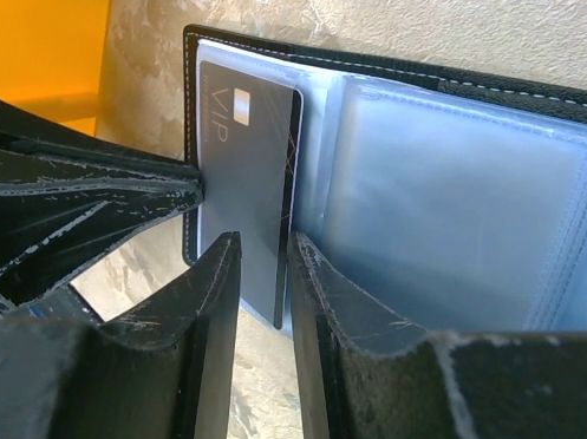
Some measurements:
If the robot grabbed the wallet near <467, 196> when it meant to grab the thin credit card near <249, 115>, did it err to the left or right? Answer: right
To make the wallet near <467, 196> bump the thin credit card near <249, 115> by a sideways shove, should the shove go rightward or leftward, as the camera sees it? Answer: leftward
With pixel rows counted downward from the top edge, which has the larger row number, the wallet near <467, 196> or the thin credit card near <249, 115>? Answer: the wallet
